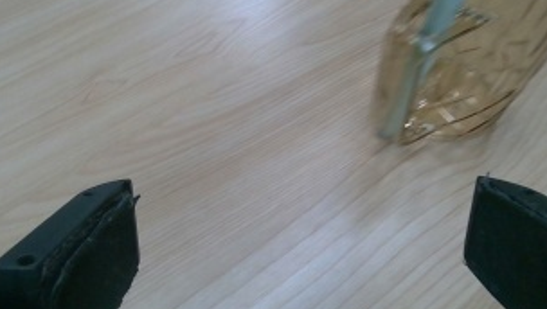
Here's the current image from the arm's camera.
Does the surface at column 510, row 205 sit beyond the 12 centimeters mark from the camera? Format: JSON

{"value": false}

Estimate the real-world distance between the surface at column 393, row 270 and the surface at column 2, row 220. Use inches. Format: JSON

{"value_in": 8.4}

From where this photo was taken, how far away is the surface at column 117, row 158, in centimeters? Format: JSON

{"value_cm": 23.2}

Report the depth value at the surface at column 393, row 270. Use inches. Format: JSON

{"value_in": 7.5}

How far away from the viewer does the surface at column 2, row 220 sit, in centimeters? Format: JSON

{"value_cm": 21.1}

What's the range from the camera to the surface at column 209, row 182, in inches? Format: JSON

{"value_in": 8.7}

